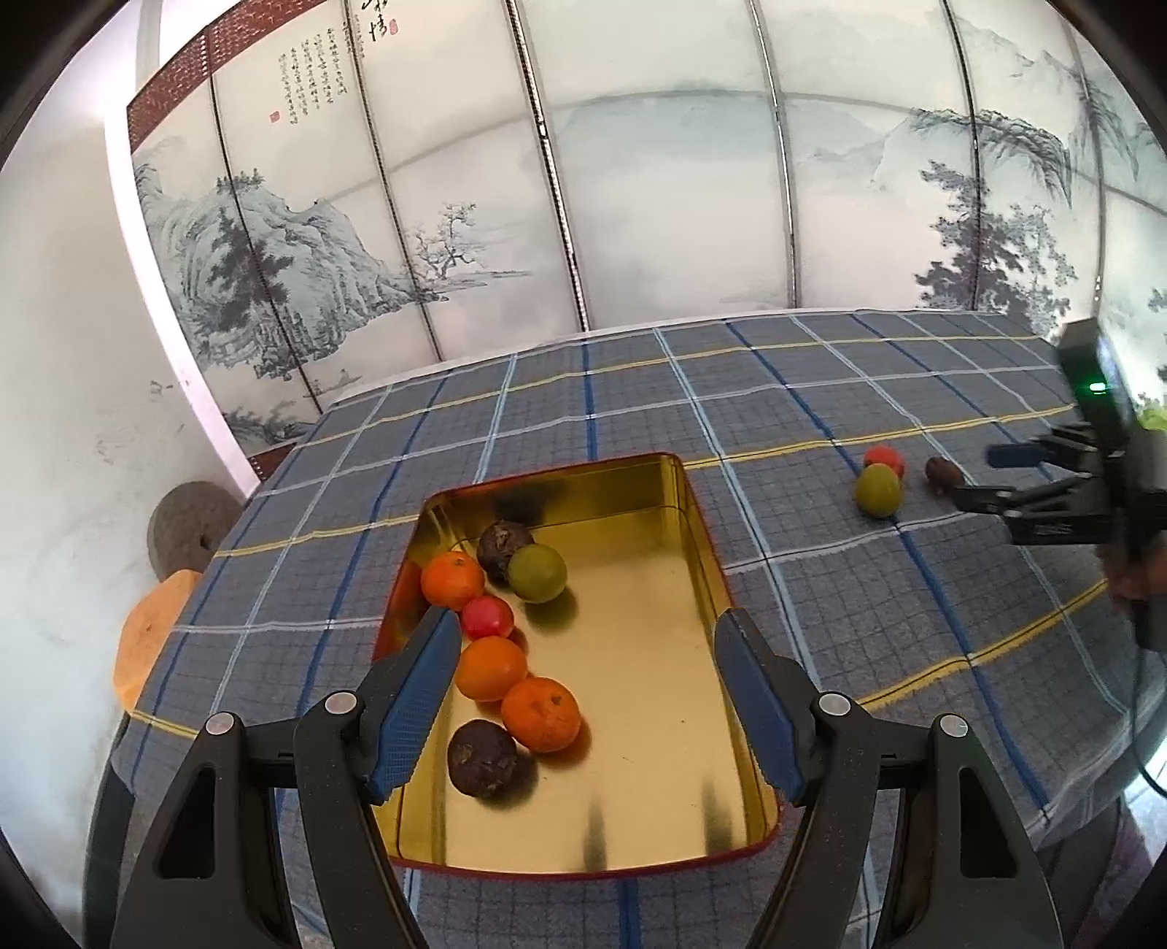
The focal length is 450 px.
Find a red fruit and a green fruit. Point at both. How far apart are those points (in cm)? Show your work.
Red fruit: pixel (488, 614), depth ≈ 23.8 cm
Green fruit: pixel (537, 571), depth ≈ 25.4 cm
Offset across the image ≈ 3.4 cm
Depth offset = 25.4 - 23.8 = 1.6 cm
Total distance = √(offset across the image² + depth offset²) = √(3.4² + 1.6²) = 3.8 cm
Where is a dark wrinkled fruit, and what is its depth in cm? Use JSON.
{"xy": [480, 755], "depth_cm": 17.2}
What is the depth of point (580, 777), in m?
0.184
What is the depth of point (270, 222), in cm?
88.0
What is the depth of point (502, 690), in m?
0.209
